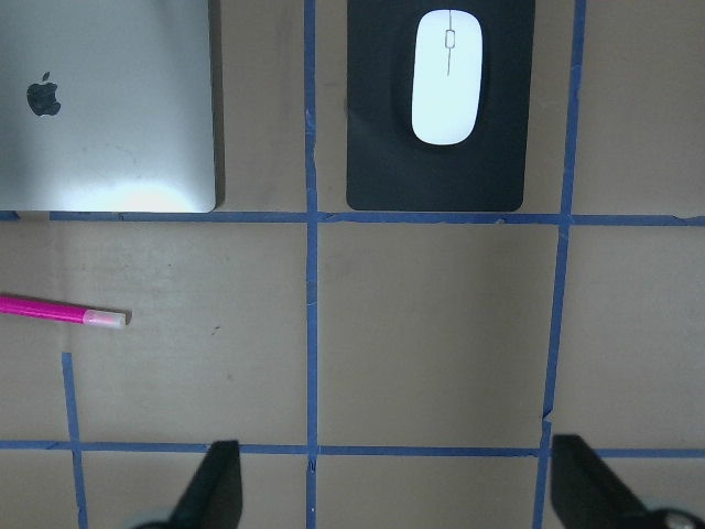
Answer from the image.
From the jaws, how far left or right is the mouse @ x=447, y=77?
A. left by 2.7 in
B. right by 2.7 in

B.

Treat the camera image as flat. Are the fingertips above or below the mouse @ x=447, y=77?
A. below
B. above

A.

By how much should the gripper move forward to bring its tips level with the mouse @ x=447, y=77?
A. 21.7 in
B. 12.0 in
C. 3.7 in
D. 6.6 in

B.

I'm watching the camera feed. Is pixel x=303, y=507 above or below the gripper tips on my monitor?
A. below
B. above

A.

